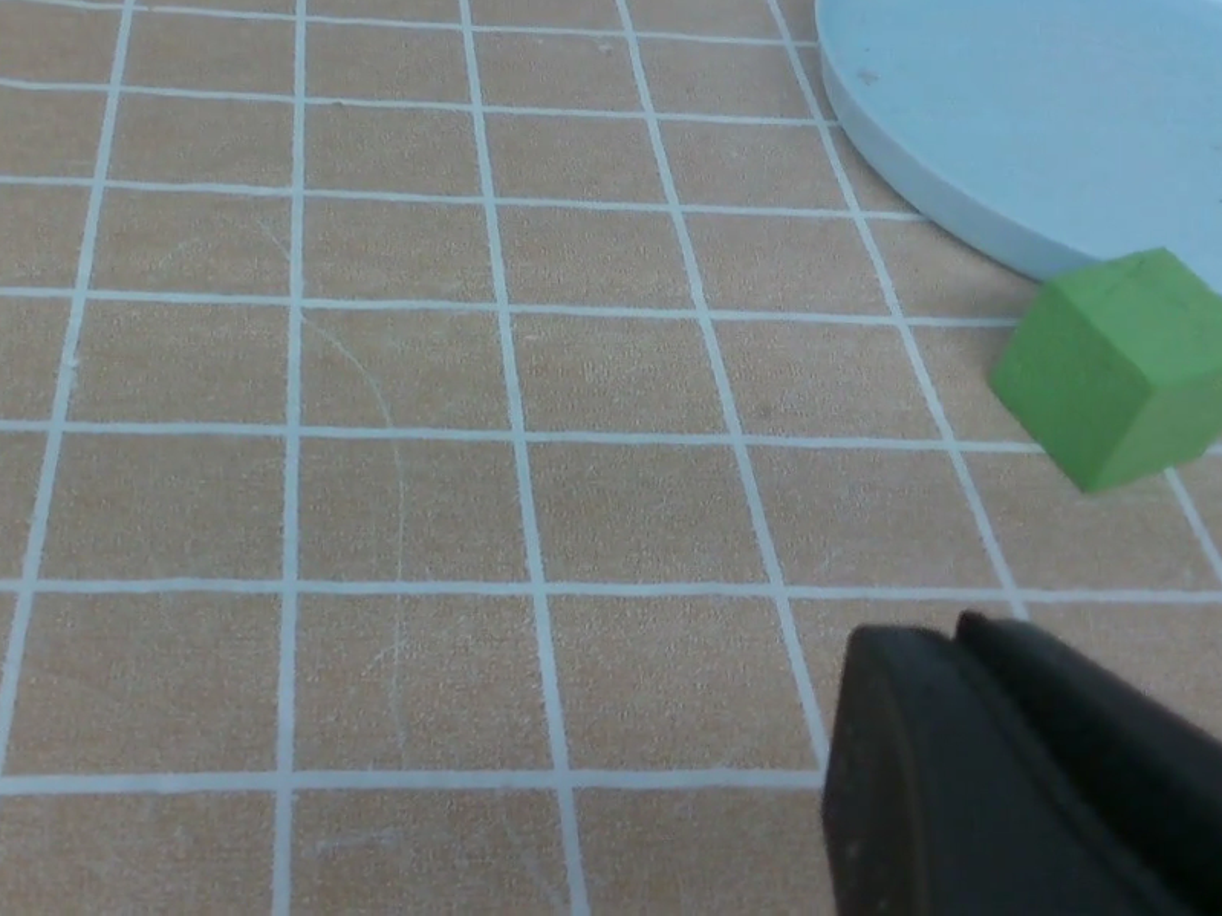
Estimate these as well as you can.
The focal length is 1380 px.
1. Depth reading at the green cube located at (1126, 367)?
The scene depth at the green cube located at (1126, 367) is 266 mm.
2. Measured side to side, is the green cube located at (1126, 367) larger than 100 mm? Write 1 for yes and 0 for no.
0
